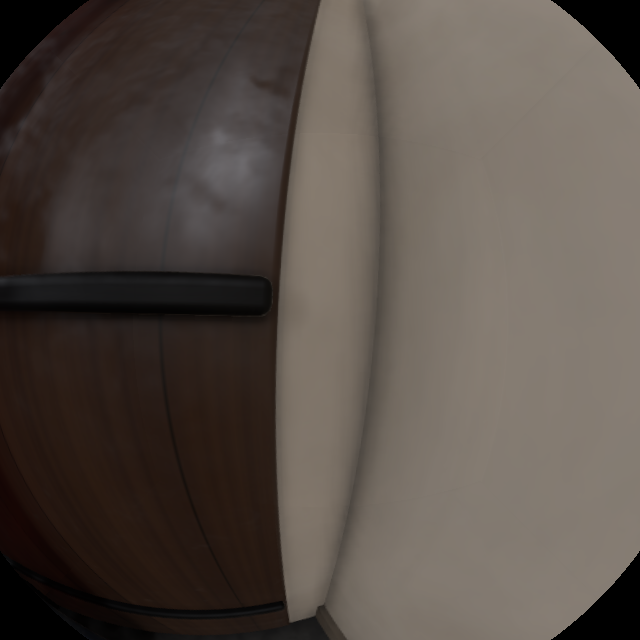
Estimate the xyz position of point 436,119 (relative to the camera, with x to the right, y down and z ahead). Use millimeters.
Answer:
(104, -179, 141)

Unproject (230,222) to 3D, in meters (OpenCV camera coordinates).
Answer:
(-0.068, -0.074, 0.161)

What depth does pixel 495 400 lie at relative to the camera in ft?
0.379

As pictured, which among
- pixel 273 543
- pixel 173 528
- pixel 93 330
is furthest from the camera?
pixel 273 543

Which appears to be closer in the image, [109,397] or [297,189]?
[109,397]

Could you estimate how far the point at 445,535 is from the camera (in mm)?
121

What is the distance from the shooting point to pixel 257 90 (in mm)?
148

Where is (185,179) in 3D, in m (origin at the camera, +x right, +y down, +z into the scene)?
(-0.104, -0.108, 0.140)

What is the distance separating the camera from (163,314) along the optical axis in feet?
0.454

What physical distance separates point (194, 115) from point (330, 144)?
0.136 metres

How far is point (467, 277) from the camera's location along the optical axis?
0.140 meters

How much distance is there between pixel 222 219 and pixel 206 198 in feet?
0.073

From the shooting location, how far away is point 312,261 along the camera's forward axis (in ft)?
0.664

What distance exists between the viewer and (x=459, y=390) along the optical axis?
0.143 metres

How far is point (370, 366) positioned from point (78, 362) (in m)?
0.274

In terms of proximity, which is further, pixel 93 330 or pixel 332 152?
pixel 332 152

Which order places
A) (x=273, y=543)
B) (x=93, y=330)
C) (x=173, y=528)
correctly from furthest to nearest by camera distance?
(x=273, y=543), (x=173, y=528), (x=93, y=330)

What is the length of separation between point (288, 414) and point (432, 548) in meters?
0.195

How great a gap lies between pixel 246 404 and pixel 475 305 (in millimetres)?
187

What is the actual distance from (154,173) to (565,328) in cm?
28.8

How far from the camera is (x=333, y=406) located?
227 mm

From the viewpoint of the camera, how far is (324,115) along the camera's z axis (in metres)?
0.189

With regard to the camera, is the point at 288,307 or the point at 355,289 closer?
the point at 288,307
